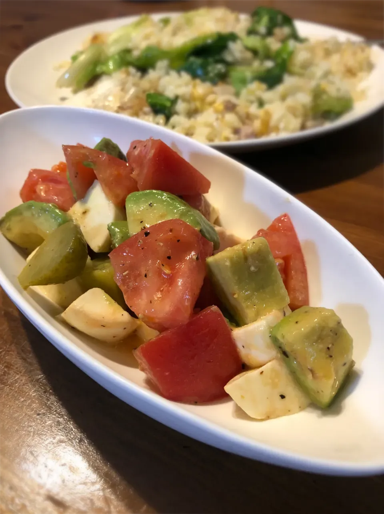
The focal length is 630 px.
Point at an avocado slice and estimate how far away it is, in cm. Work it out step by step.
Location: (315, 351)
Edge pixels: (299, 309), (332, 399)
Span in the image = sqrt((332 - 299)^2 + (399 - 309)^2) = 96 px
Physical span: about 3.0 cm
Distance from the camera = focal length * physical span / span in the image = 630 * 3.0 / 96 = 19.7 cm
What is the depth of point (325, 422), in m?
0.195
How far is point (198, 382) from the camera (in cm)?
20.7
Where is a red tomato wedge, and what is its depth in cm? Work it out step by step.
Location: (161, 272)
Edge pixels: (149, 326), (176, 219)
Span in the image = sqrt((176 - 149)^2 + (326 - 219)^2) = 110 px
Physical span: about 3.7 cm
Distance from the camera = focal length * physical span / span in the image = 630 * 3.7 / 110 = 21.2 cm
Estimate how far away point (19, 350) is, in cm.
25.4
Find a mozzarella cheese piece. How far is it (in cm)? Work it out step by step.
Location: (268, 392)
Edge pixels: (225, 386), (308, 398)
Span in the image = sqrt((308 - 225)^2 + (398 - 386)^2) = 84 px
Physical span: about 2.7 cm
Distance from the camera = focal length * physical span / span in the image = 630 * 2.7 / 84 = 20.2 cm
